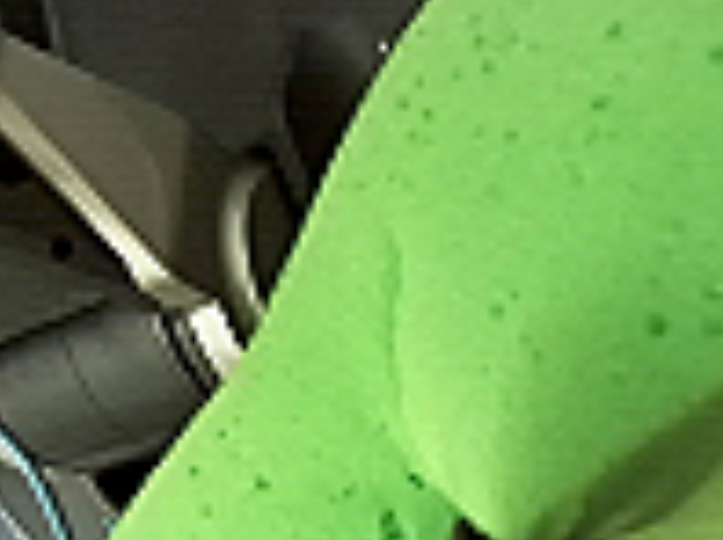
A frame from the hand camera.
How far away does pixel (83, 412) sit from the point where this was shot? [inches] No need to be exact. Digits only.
11
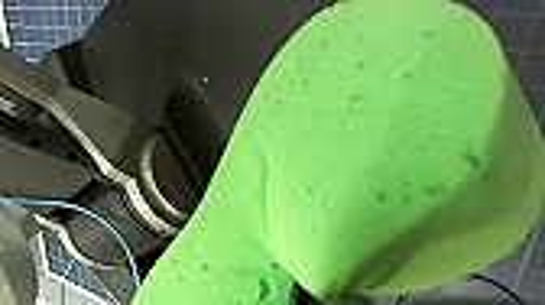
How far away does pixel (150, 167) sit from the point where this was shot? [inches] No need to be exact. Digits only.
11
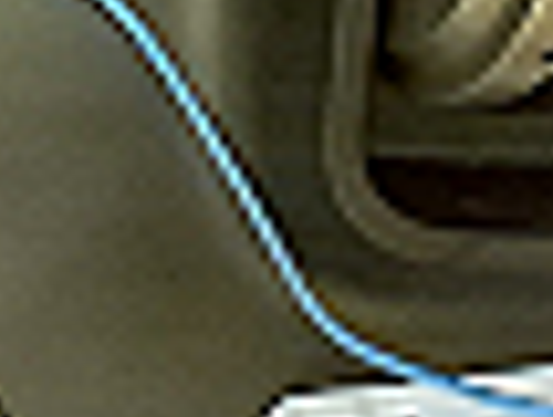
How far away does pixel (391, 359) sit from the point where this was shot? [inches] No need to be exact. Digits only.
10
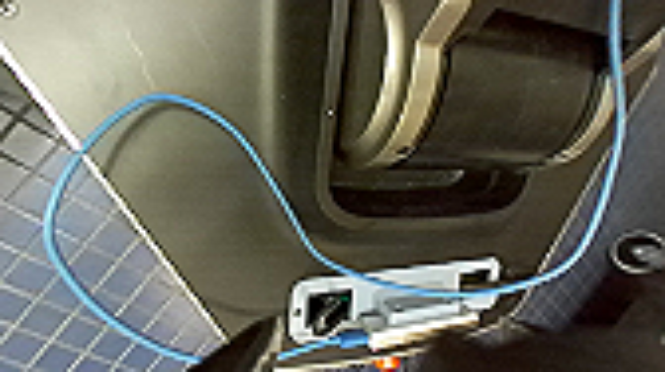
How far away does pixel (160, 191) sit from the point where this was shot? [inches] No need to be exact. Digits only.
9
